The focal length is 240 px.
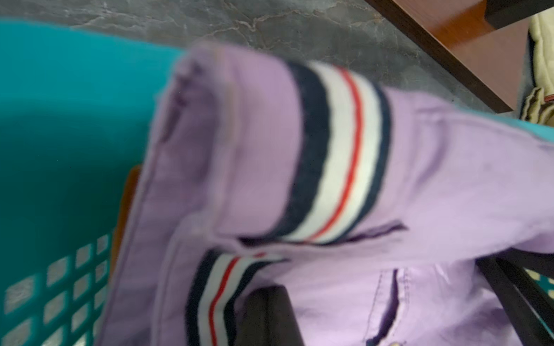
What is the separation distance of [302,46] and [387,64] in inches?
3.45

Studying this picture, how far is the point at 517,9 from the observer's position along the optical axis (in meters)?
0.238

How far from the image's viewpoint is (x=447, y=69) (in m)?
0.248

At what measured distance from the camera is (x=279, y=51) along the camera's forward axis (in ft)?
0.537

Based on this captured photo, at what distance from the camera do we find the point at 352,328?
0.386 feet

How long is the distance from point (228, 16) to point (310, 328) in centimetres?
16.9

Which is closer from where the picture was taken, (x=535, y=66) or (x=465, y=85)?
(x=465, y=85)

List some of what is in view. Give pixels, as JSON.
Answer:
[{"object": "basket", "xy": [14, 121]}]

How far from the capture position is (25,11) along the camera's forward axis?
4.00 inches

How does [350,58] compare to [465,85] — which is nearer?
[350,58]

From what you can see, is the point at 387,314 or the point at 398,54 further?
the point at 398,54

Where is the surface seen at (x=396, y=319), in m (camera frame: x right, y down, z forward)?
(0.061, 0.071, 0.128)

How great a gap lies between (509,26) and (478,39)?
63 mm

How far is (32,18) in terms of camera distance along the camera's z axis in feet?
0.337

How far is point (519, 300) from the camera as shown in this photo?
115 millimetres

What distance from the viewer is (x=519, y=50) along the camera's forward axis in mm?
284

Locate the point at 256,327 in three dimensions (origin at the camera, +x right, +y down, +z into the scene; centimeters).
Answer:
(-0.6, 4.3, 7.1)

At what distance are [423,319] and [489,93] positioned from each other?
0.821 ft
